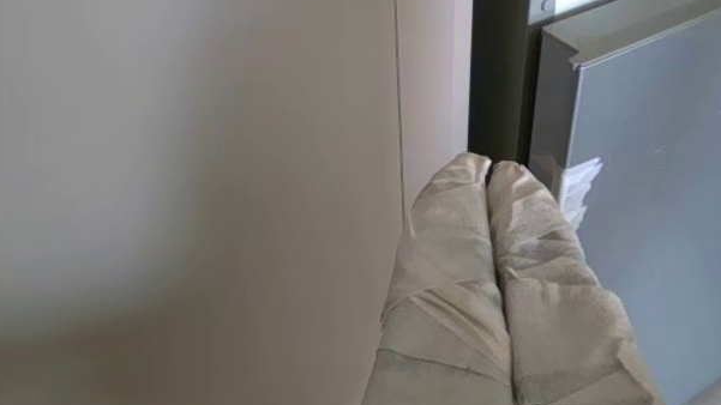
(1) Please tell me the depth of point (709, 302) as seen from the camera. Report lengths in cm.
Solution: 93.9 centimeters
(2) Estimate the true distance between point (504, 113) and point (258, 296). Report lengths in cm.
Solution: 24.4 centimeters
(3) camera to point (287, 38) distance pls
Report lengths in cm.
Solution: 49.8 centimeters
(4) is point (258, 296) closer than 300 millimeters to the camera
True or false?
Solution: false
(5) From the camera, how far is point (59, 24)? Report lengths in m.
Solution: 0.418 meters
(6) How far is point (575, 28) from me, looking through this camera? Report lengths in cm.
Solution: 57.0 centimeters
